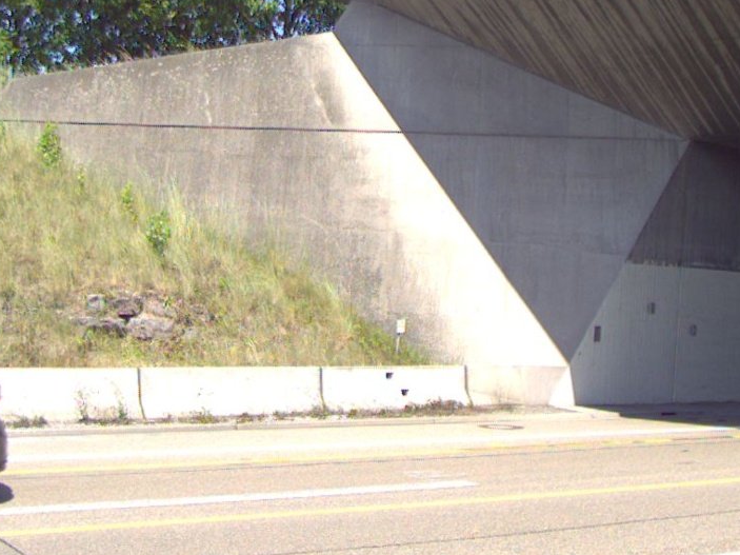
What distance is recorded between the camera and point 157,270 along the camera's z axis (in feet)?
68.5

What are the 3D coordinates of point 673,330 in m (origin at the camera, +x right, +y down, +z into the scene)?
(6.76, 1.16, 24.24)

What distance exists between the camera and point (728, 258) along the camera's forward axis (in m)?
25.5

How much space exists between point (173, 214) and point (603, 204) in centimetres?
945

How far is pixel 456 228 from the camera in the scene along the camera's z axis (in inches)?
919

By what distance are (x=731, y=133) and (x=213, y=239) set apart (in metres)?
11.7

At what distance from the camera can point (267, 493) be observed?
9606 millimetres

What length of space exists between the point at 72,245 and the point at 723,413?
13387 millimetres

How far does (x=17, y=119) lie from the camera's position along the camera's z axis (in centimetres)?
2422

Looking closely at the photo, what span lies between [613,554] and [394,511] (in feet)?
6.83

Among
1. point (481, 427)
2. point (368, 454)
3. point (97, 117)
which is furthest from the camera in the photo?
point (97, 117)

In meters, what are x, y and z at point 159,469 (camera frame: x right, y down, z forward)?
(-2.29, 2.00, 10.96)

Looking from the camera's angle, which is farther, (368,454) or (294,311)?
(294,311)

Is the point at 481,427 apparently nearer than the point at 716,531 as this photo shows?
No

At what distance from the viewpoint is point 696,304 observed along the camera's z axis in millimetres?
24779

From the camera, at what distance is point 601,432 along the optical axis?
16.6 metres

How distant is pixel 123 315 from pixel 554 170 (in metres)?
10.2

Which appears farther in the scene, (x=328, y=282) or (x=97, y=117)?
(x=97, y=117)

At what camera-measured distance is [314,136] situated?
24.3m

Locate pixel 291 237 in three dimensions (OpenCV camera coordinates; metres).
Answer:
(-1.77, -0.82, 22.61)

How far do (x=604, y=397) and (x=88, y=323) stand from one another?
11.2 meters

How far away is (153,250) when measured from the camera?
21.3m

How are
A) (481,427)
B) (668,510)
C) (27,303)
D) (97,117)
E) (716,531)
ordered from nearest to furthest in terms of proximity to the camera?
(716,531)
(668,510)
(481,427)
(27,303)
(97,117)
